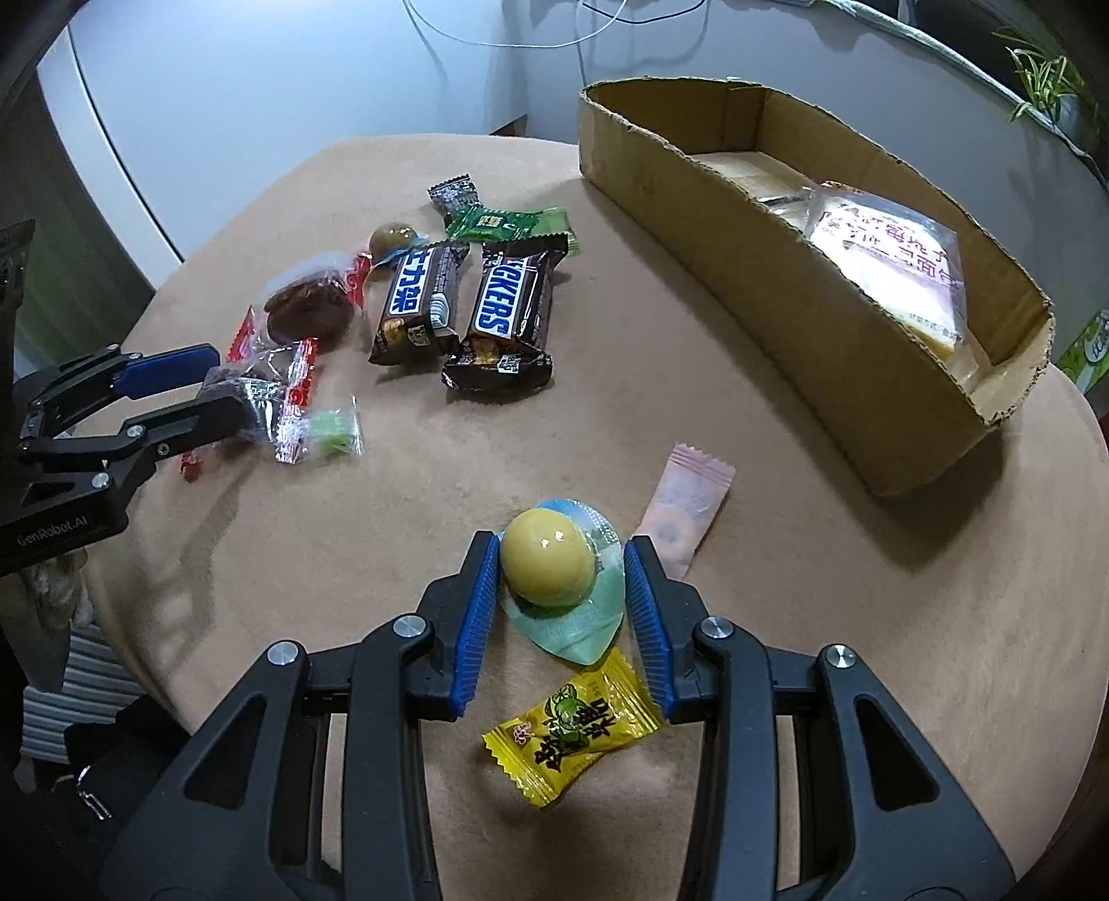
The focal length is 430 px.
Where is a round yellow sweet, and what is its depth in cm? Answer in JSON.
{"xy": [548, 561], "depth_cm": 10.9}
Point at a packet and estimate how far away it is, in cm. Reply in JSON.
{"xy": [602, 708], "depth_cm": 9.9}
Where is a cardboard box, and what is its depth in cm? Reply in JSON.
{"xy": [841, 357], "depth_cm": 11.7}
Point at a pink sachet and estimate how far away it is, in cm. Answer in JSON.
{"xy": [694, 483], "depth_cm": 13.7}
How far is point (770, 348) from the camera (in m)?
0.16
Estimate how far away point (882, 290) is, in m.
0.13
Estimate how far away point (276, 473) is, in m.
0.15
